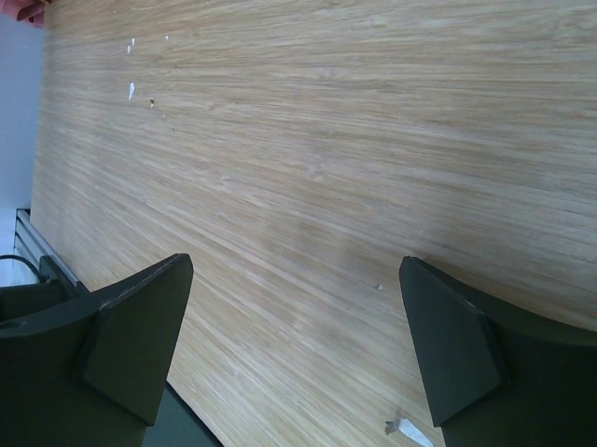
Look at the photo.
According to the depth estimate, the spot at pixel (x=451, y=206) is fourteen centimetres from the camera.
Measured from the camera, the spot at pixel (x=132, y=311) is ten centimetres away.
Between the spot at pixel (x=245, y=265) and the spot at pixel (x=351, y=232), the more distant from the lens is the spot at pixel (x=245, y=265).
